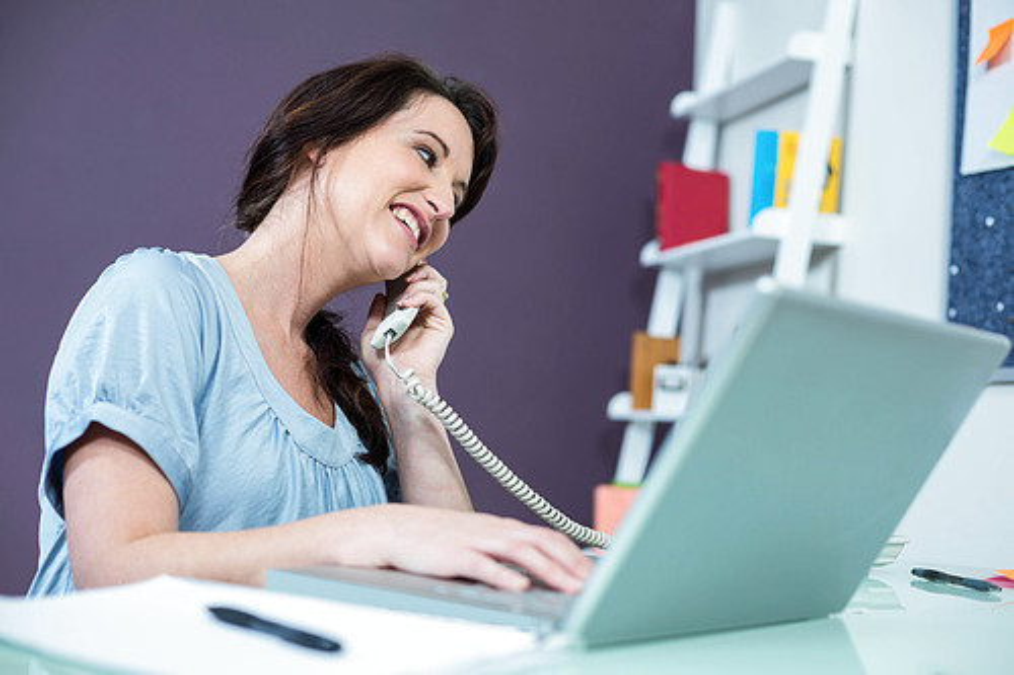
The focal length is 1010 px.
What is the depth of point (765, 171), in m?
2.564
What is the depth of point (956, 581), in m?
1.102
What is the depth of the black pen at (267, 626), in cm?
51.3
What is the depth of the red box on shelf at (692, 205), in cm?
294.5
